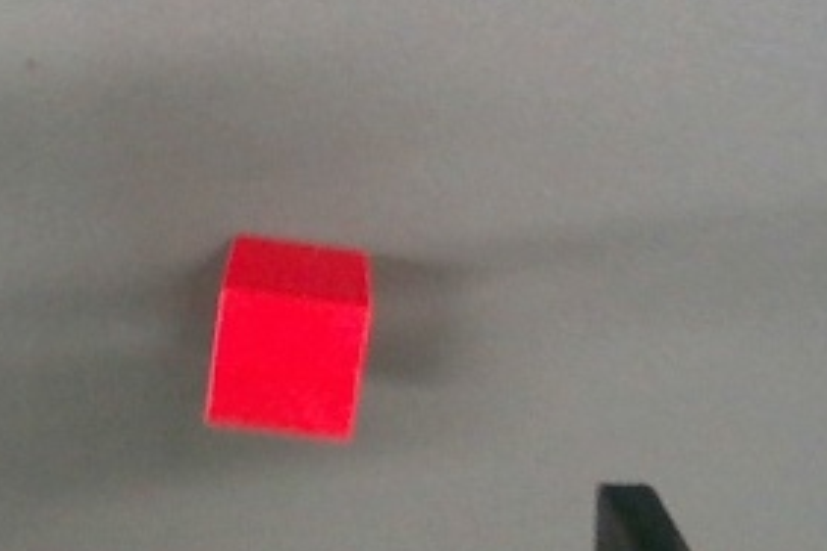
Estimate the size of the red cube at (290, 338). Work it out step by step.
Physical span ≈ 4.5 cm
Endpoints: (278, 431), (303, 244)
Apparent span = √((303 − 278)² + (431 − 244)²) = 189 px
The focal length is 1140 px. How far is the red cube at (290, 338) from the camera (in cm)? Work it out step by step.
Distance = focal length × physical span ÷ apparent span = 1140 × 4.5 ÷ 189 = 27.1 cm
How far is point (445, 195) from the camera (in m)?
0.285
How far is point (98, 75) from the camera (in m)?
0.277
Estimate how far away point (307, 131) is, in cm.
28.1
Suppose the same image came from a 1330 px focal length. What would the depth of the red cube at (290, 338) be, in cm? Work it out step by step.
Distance = focal length × physical span ÷ apparent span = 1330 × 4.5 ÷ 189 = 31.7 cm
